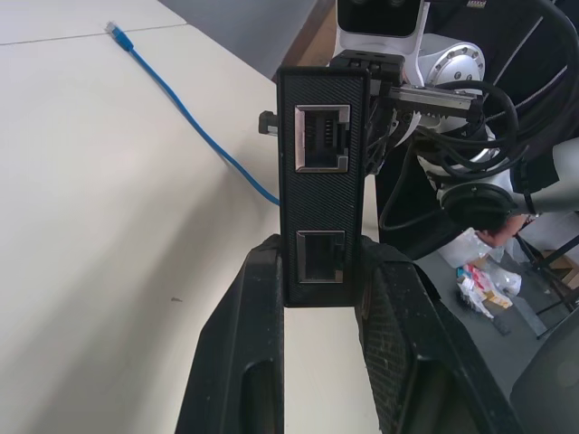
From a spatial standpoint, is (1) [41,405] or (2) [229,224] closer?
(1) [41,405]

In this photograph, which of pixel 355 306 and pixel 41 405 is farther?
pixel 41 405

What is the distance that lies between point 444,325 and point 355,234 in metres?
0.031

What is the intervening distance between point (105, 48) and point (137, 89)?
6.7 cm

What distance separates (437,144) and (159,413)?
0.298 meters

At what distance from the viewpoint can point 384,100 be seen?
0.656 feet

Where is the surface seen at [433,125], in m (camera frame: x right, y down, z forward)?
(0.122, -0.078, 0.300)

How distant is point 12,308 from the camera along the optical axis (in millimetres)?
162

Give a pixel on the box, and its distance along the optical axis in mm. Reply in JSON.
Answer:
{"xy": [321, 173], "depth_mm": 86}

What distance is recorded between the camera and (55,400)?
0.486ft

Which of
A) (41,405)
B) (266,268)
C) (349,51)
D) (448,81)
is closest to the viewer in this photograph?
(266,268)

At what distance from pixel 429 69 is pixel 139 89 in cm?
27.3

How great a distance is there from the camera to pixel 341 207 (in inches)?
3.45

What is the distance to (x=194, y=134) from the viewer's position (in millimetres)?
357

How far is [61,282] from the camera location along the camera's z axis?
184 mm

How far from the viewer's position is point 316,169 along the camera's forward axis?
0.281 ft

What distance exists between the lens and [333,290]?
0.305 feet

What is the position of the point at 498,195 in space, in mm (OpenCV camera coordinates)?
(196, -21, 332)
